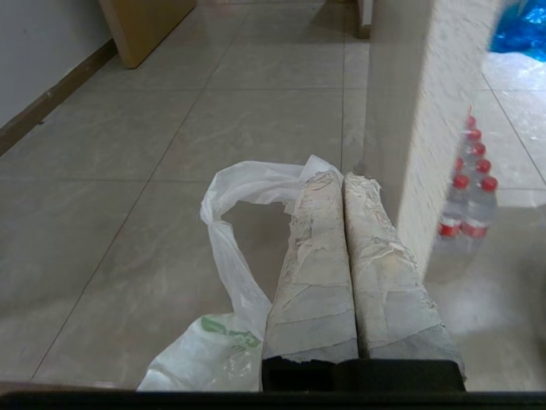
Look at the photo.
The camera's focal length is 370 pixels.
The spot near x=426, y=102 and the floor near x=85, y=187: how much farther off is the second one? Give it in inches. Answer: About 37.3 inches.
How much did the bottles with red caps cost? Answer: I can't tell from the photo what the bottles cost.
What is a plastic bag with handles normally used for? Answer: It is normally used for carrying things such as shopping.
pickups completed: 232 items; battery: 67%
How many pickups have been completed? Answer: 232 items have been picked up so far.
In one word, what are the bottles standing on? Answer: Floor
